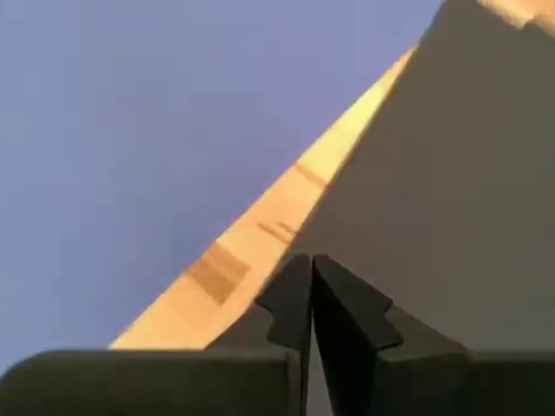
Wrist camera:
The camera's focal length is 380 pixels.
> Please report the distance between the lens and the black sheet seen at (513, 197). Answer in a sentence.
In this image, the depth of the black sheet seen at (513, 197) is roughly 15.3 cm.
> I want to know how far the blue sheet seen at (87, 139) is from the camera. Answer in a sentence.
The z-distance from the camera to the blue sheet seen at (87, 139) is 14.3 cm.
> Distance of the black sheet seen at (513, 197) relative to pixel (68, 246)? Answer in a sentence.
The Euclidean distance from pixel (68, 246) to the black sheet seen at (513, 197) measures 17.8 cm.
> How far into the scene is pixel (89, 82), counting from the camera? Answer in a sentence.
Looking through the camera, pixel (89, 82) is about 14.4 cm away.
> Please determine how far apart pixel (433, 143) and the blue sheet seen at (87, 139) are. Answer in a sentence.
The distance separating pixel (433, 143) and the blue sheet seen at (87, 139) is roughly 13.6 cm.
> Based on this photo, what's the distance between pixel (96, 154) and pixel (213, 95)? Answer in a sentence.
Going straight from pixel (96, 154) to pixel (213, 95) covers 5.0 cm.
